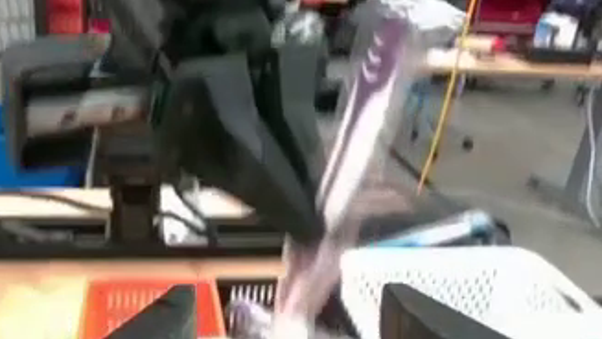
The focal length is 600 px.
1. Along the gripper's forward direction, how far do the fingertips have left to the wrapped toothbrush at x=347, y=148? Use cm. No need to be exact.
10 centimeters from the fingertips.
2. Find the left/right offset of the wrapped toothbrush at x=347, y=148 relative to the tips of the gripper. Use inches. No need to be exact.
From here, 1 inch to the right.
